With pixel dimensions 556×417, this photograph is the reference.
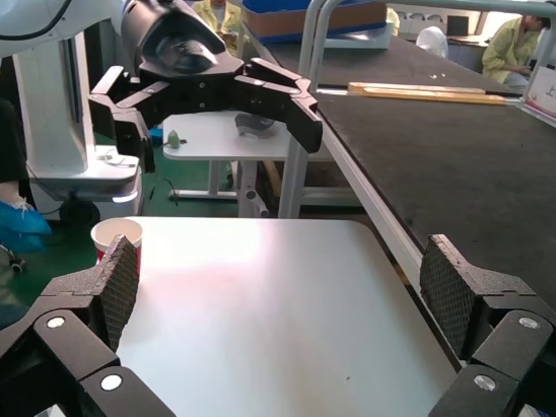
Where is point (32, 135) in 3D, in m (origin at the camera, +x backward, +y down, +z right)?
(-2.093, -0.357, -1.202)

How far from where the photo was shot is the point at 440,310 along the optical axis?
5.45 inches

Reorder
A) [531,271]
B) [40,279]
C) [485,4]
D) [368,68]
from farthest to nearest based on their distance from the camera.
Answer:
[40,279], [368,68], [485,4], [531,271]

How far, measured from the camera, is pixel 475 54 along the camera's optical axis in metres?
4.33

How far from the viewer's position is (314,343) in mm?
729

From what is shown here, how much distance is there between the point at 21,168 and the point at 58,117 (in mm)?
360

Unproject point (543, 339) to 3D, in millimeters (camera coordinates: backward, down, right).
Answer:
(-96, 28, 56)

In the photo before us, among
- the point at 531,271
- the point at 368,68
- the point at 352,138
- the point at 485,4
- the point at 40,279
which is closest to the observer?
the point at 531,271

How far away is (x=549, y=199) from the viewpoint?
2.357ft

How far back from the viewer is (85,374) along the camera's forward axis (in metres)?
0.08

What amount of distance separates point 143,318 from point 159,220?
0.31 meters

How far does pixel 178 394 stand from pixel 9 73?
1.98 m

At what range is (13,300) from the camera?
1.88 meters

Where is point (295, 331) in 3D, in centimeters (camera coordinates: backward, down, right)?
(-74.6, 20.8, 2.8)

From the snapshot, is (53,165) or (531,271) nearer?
(531,271)

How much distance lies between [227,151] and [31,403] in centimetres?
139.2

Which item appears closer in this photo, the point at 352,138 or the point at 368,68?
the point at 352,138

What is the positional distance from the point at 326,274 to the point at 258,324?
0.647ft

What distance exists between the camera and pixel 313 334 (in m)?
0.74

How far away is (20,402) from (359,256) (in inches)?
35.00

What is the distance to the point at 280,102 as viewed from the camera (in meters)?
0.32

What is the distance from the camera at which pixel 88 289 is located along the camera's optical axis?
11.1 centimetres

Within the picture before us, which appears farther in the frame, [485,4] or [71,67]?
[71,67]
